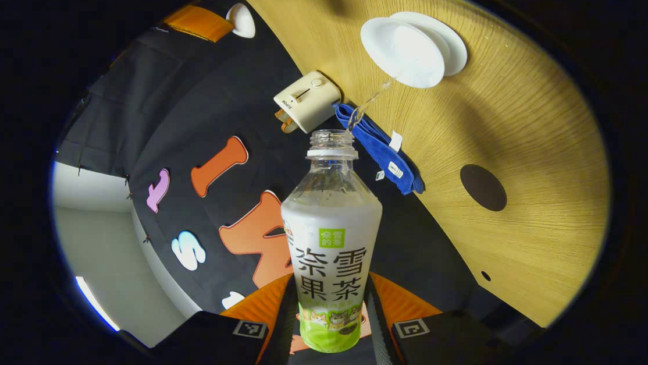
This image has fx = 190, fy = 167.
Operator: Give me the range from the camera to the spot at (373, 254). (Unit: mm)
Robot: 510 millimeters
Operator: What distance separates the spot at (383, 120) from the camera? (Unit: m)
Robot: 0.384 meters
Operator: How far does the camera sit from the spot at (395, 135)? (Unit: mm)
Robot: 377 millimeters
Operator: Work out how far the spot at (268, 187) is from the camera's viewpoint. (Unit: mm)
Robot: 603 millimeters
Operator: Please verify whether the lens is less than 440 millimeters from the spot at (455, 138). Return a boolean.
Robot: true
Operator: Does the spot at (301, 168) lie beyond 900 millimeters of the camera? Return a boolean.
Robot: false
